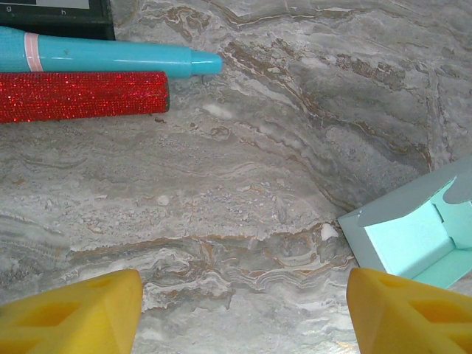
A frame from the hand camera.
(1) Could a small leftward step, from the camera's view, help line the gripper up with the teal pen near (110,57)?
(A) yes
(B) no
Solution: A
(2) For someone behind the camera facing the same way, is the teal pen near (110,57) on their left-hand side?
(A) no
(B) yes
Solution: B
